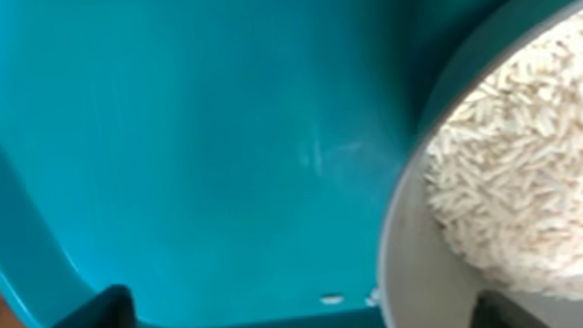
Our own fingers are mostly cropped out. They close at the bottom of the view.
If the end effector should aim straight at the teal tray located at (149,98), what in-plane move is needed?
Options: right: 0.042 m, then up: 0.010 m | left: 0.042 m, then up: 0.010 m
left: 0.042 m, then up: 0.010 m
Moving forward 0.09 m along where it's aimed, does the hand stay short of the teal tray located at (149,98)?
Options: No | Yes
No
